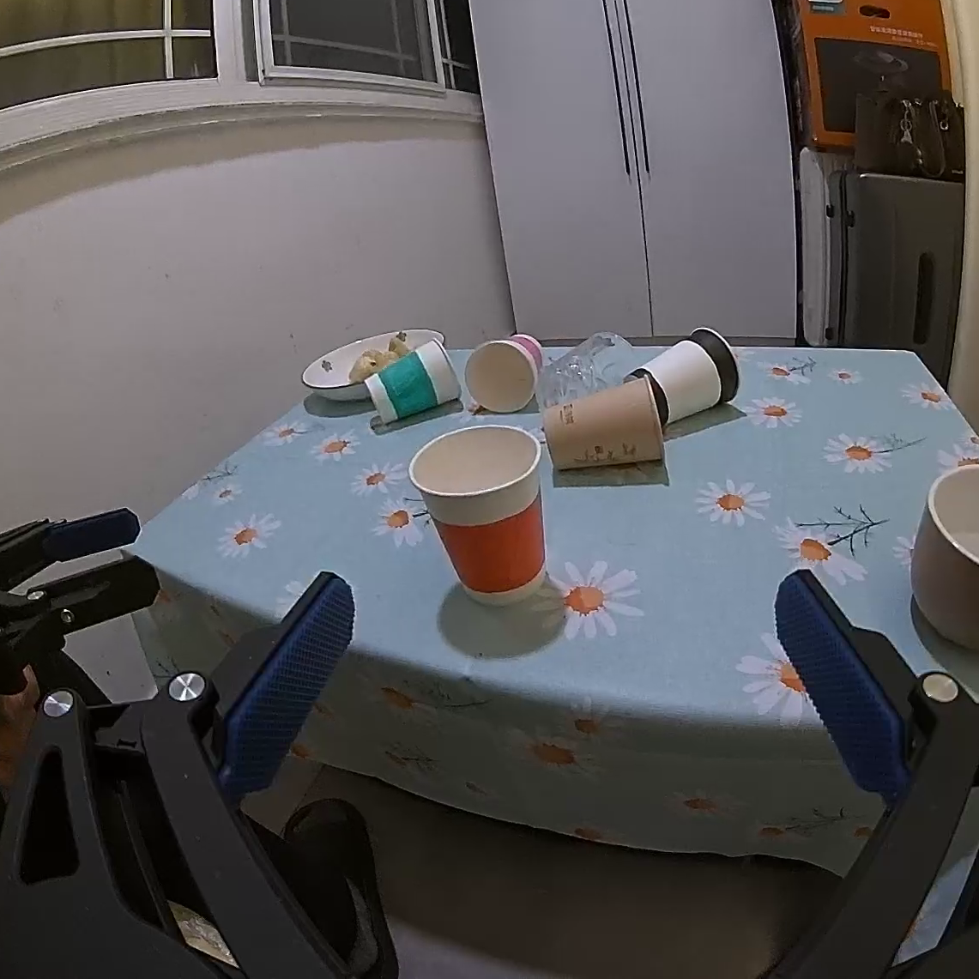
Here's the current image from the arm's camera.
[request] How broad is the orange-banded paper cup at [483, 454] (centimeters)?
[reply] 6.0cm
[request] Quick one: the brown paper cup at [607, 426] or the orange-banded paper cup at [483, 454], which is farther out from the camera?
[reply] the brown paper cup
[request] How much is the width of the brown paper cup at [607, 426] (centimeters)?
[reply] 5.7cm
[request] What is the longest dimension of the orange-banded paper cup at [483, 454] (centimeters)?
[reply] 10.6cm
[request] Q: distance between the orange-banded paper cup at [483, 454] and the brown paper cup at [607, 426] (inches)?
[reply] 4.7in
